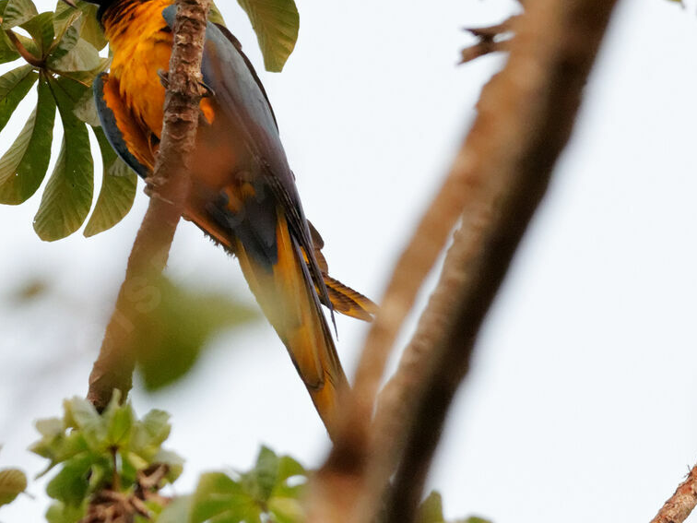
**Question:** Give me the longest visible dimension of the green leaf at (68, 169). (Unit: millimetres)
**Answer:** Best guess, 226 mm.

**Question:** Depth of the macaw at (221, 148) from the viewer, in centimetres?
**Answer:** It's roughly 178.1 cm from the lens.

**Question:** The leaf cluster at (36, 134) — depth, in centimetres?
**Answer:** The camera is 181.0 cm from the leaf cluster at (36, 134).

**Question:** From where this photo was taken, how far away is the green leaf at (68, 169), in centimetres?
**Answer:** I'd estimate 181.7 cm.

